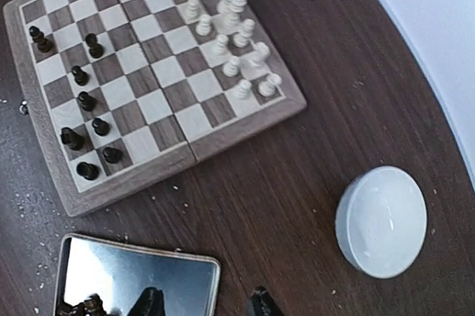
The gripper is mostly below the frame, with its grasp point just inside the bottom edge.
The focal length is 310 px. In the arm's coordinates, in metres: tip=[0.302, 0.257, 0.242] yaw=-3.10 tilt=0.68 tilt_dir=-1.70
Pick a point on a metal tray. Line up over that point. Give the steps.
Metal tray: pixel (131, 268)
Spot straight below the gripper: (175, 241)
Error right in the image: about -0.046 m
Error up in the image: about -0.029 m
Image right, in the arm's axes = (cos(yaw), sin(yaw)) = (cos(-3.10), sin(-3.10)) = (-0.999, -0.042)
Image up, in the arm's axes = (-sin(yaw), cos(yaw)) = (0.042, -0.999)
Move = error right * image right + error up * image up = -0.046 * (-0.999, -0.042) + (-0.029) * (0.042, -0.999) = (0.045, 0.031) m
New position = tip + move = (0.302, 0.257) + (0.045, 0.031) = (0.347, 0.288) m
Length of the move = sqrt(0.045^2 + 0.031^2) = 0.055 m
Lined up before moving (within 0.02 m)? 0.055 >= 0.02, so no
